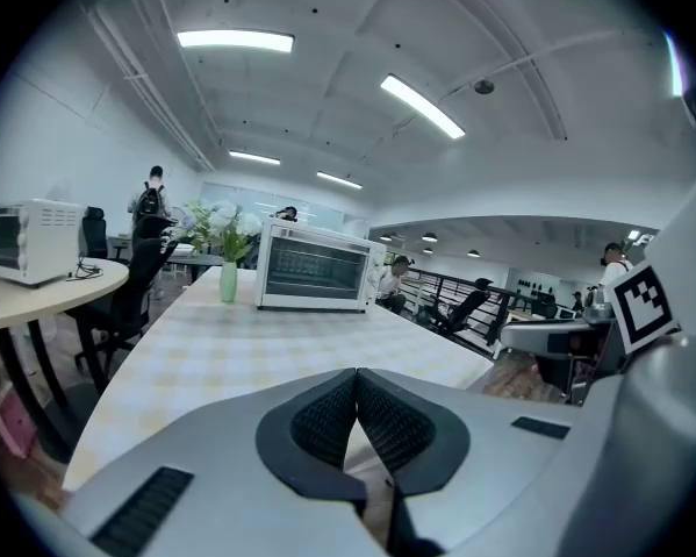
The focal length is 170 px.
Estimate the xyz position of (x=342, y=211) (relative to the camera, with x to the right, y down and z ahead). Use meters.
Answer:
(-0.213, -2.363, 5.954)

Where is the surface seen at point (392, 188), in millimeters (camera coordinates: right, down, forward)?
(1492, -3100, 5597)

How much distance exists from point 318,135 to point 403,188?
9.691 ft

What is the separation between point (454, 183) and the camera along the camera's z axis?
3.54 metres

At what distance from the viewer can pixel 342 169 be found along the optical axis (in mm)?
5321

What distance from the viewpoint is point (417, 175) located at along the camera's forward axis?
456.6 centimetres

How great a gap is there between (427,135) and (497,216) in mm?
2414

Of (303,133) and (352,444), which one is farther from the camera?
(303,133)

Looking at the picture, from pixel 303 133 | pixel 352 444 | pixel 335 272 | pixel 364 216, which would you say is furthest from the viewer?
pixel 364 216

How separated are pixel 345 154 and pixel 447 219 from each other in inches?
138.99

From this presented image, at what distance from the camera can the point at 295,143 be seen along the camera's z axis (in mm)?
4337

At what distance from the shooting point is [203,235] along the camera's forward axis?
0.42 m

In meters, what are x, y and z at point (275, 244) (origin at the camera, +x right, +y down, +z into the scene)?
(-0.212, -0.100, 0.496)

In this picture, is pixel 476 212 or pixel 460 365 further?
pixel 476 212

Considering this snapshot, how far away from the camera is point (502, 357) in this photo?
7.485 feet

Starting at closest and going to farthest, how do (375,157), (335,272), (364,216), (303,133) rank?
(335,272) < (303,133) < (375,157) < (364,216)

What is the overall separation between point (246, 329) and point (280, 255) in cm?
23.3

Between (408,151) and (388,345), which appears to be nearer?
(388,345)

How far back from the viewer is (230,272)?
0.52m

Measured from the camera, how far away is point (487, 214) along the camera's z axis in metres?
2.91

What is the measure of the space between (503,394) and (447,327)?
4.160 feet

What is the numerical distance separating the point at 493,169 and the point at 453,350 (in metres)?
4.26

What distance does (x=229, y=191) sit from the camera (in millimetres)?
4418
